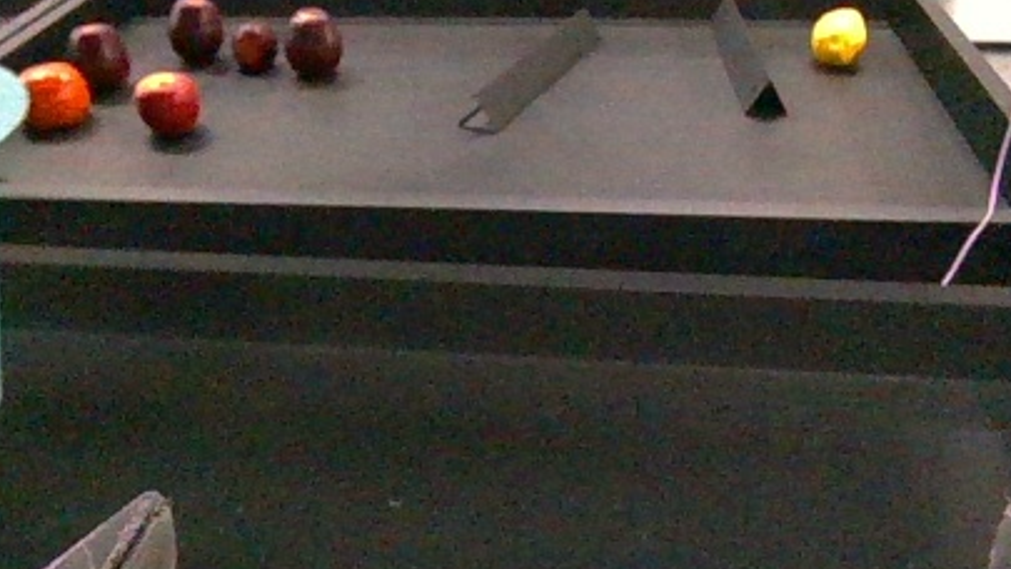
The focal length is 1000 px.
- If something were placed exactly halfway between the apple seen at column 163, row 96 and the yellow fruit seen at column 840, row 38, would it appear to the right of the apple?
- yes
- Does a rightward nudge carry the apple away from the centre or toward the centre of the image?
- toward the centre
